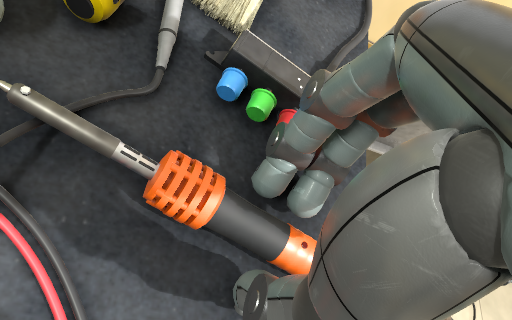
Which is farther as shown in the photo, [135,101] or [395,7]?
[395,7]

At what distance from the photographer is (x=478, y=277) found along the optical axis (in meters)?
0.085

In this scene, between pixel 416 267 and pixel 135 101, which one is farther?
pixel 135 101

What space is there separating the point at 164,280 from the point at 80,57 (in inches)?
4.18

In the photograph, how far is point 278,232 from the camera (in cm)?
19.7

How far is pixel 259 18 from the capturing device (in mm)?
277

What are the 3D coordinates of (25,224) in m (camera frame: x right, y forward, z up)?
(-0.083, 0.167, -0.023)

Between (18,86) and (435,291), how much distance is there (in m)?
0.155

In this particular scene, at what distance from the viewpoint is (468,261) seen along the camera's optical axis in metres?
0.084

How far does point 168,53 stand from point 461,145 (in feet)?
0.553

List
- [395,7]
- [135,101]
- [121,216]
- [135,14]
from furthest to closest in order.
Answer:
[395,7] > [135,14] > [135,101] > [121,216]

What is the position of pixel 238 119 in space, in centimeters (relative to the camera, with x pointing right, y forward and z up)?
(-0.9, 23.8, 2.1)

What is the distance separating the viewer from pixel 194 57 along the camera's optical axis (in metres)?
0.241

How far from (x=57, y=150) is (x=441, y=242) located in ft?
0.508

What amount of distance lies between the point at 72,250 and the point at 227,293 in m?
0.065

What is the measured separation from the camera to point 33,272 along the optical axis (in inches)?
6.45

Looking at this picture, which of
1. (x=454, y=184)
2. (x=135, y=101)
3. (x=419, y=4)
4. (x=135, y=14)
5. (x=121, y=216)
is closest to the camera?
(x=454, y=184)

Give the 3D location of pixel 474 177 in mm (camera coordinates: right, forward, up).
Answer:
(38, 81, -3)

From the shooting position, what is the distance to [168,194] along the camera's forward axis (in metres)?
0.180

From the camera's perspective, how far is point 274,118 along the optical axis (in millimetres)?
250

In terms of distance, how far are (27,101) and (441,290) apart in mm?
152

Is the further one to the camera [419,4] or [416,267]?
[419,4]

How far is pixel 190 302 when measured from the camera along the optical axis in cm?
18.8
